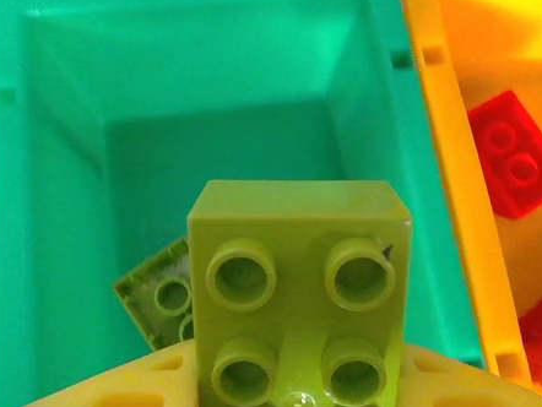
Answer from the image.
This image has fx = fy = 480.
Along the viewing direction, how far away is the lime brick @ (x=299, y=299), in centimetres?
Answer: Approximately 6.6 cm.
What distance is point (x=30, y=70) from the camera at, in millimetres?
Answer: Looks like 136 mm.
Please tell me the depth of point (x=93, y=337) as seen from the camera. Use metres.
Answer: Depth: 0.162 m.
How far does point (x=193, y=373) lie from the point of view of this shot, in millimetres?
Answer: 77 mm or so.
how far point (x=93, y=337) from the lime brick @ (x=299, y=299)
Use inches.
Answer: That's roughly 4.7 in.
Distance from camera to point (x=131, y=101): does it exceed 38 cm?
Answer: no
